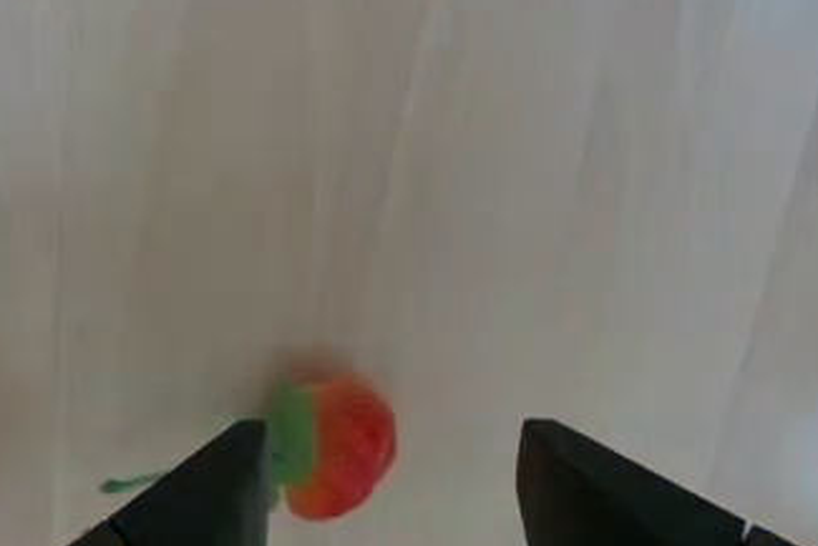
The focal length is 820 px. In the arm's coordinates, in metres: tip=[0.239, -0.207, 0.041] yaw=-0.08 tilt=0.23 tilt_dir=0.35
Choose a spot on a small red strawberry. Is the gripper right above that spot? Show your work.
Small red strawberry: pixel (333, 446)
Where the gripper would land: (307, 361)
Offset right in the picture ≈ 0.002 m
Offset up in the picture ≈ -0.011 m
Picture right, in the arm's axes = (cos(yaw), sin(yaw)) = (cos(-0.08), sin(-0.08)) = (0.997, -0.080)
Picture up, in the arm's axes = (-sin(yaw), cos(yaw)) = (0.080, 0.997)
Move = offset right · picture right + offset up · picture up = 0.002 · (0.997, -0.080) + (-0.011) · (0.080, 0.997) = (0.001, -0.011) m
Goal = tip + move = (0.239, -0.207) + (0.001, -0.011) = (0.240, -0.218) m
Length of the move = √(0.001² + (-0.011)²) = 0.011 m
Lined up (within 0.02 m)? 0.011 < 0.02, so yes
